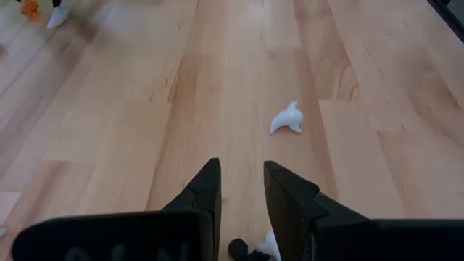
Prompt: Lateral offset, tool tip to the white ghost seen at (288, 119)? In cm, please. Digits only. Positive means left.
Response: -3.6

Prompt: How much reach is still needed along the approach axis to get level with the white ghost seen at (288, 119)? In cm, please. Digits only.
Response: 9.7

